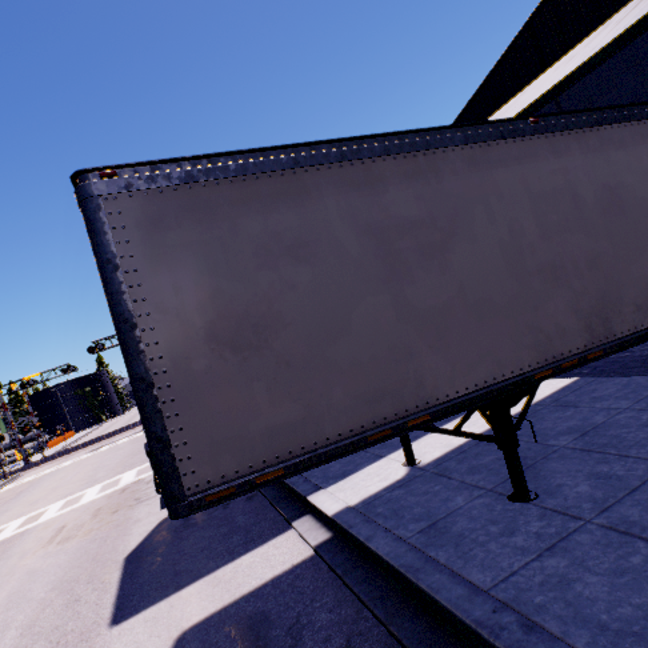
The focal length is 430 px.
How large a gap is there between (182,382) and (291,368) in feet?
3.06

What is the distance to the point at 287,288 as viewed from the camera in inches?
150

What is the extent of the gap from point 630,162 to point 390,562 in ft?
18.2

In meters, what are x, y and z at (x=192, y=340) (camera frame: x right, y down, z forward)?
(-1.09, 0.14, 3.45)

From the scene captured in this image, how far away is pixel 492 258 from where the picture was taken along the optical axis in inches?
184

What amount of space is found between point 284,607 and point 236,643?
2.02 ft

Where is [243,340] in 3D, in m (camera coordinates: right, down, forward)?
(-0.70, 0.15, 3.61)

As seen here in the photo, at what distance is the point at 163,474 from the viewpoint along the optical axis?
128 inches

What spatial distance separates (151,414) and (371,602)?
2.87m

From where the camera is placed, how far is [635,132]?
18.9 ft

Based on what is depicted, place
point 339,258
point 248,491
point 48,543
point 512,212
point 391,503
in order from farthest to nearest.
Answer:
point 48,543 > point 391,503 > point 512,212 > point 339,258 > point 248,491

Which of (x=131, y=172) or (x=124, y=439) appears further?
(x=124, y=439)

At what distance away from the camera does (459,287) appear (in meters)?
4.48

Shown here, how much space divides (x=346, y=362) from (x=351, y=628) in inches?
101

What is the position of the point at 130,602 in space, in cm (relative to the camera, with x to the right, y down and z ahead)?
(-288, 412, 588)

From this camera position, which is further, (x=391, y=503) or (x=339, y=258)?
(x=391, y=503)

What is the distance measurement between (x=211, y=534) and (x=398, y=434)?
5.17 metres

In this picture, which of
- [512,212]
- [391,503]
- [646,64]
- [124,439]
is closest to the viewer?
[512,212]

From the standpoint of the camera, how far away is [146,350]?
130 inches

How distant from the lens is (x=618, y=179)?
5529mm

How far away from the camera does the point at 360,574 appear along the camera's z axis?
460cm

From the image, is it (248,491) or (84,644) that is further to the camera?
(84,644)

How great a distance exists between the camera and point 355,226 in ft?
13.6
